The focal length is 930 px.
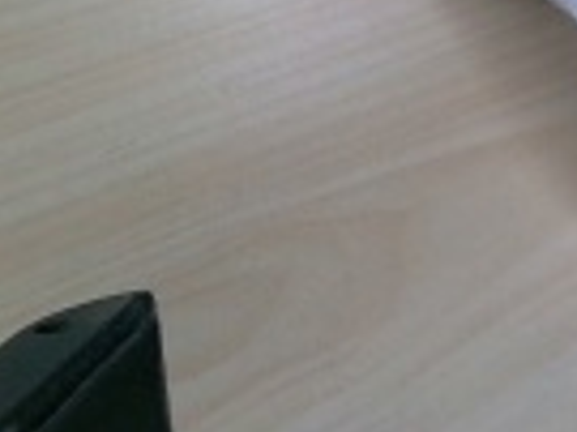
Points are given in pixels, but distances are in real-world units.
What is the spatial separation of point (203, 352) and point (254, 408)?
1.6 centimetres

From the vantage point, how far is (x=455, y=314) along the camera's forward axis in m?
0.19

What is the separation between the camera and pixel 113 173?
218mm

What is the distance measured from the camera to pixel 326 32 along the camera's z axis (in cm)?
23.8

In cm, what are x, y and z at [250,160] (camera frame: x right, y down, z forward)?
(-0.7, -1.2, 21.7)

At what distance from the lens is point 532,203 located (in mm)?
204

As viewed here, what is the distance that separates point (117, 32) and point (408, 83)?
7.2cm

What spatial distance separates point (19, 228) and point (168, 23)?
65mm

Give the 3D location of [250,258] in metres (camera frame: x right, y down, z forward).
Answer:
(-0.007, 0.009, 0.202)

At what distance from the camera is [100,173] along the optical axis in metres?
0.22

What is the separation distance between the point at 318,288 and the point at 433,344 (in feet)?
0.09

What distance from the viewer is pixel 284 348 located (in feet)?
0.62

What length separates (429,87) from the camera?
8.87 inches

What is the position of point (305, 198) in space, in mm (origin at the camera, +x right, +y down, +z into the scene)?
(5, -4, 210)

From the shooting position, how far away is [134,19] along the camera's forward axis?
244mm

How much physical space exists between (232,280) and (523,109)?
0.08m

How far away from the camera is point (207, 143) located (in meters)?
0.22
